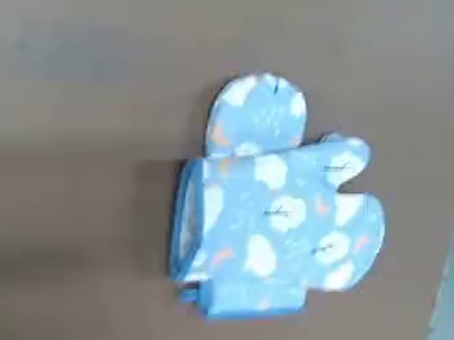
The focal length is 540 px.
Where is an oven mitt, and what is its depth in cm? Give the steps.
Location: (267, 232)
Edges: (276, 78), (276, 313)
Apparent size = 313 - 78 = 235 px
Physical size ≈ 26.0 cm
Distance from the camera = focal length · physical size / apparent size = 540 · 26.0 / 235 = 59.7 cm
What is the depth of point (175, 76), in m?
0.514
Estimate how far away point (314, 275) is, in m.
0.598
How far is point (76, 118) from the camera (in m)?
0.498
